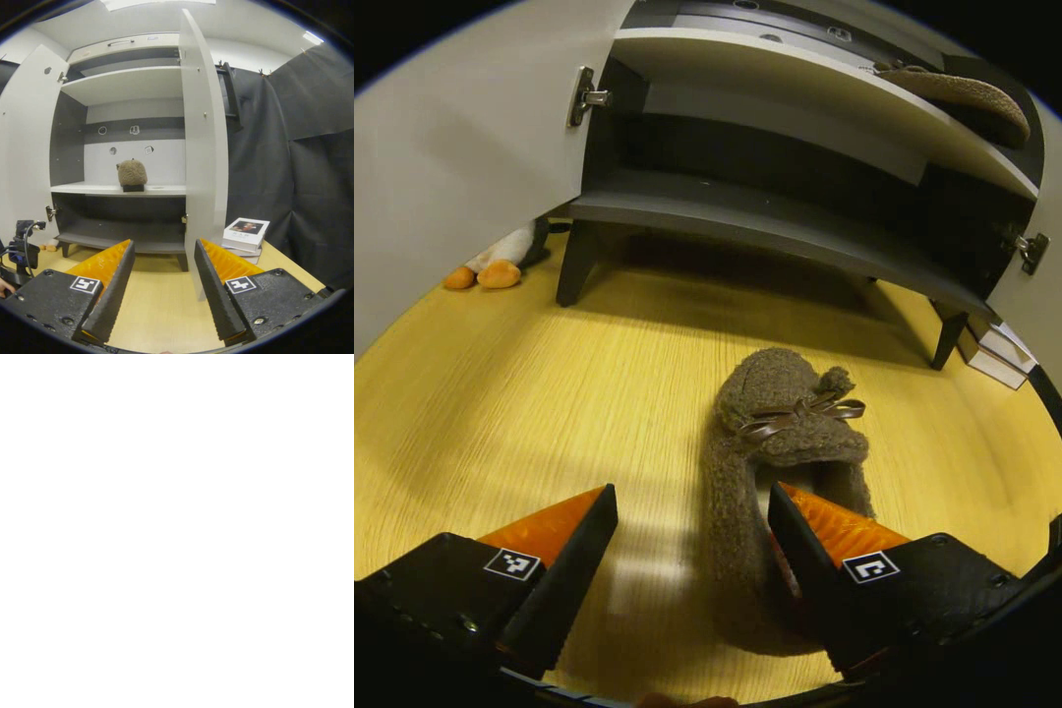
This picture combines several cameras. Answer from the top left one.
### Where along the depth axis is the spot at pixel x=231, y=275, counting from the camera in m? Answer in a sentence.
I'd say 0.080 m.

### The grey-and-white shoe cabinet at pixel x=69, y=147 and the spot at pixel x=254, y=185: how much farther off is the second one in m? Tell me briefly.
By about 0.390 m.

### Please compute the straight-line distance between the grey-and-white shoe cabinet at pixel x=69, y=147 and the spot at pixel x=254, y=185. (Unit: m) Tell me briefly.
Looks like 1.050 m.

